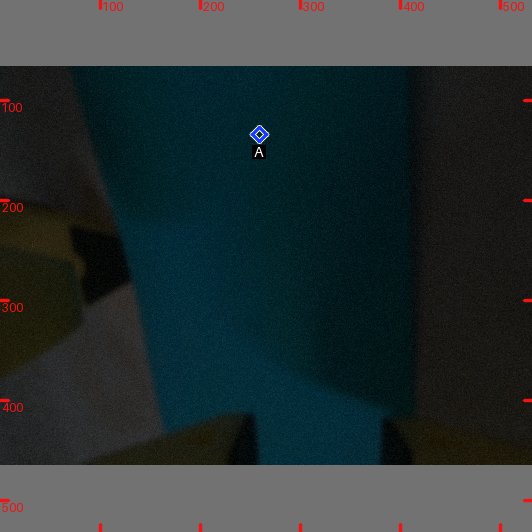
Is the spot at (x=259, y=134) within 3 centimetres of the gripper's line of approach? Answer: No.
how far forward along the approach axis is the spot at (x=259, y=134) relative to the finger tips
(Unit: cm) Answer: The along-axis distance from the fingertips to the spot at (x=259, y=134) works out to 2 centimetres.
